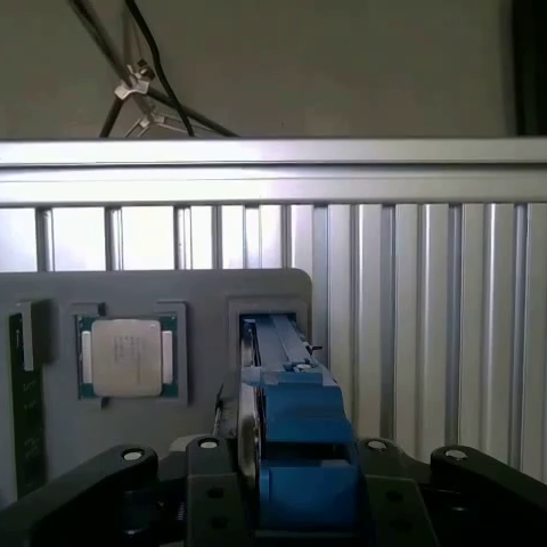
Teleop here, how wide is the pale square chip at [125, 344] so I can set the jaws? 38 mm
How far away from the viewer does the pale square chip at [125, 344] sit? 239 mm
